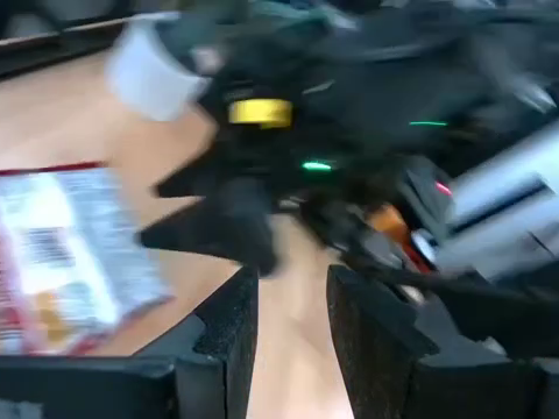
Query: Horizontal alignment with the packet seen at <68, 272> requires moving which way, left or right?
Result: left
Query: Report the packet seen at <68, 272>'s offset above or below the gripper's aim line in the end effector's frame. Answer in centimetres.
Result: 6.2 down
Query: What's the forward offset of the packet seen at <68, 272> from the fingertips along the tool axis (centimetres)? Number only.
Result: 11.5
